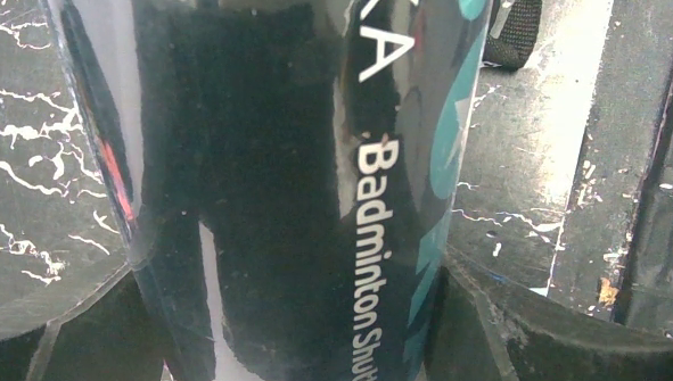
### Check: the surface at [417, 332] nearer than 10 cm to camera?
Yes

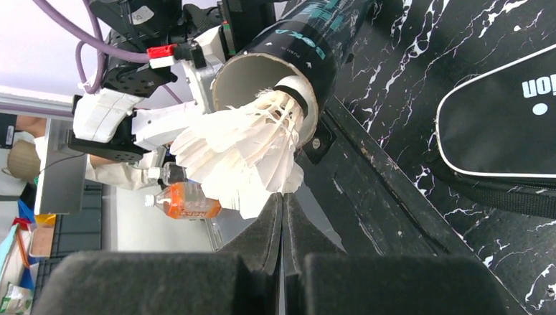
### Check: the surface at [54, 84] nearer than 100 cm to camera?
Yes

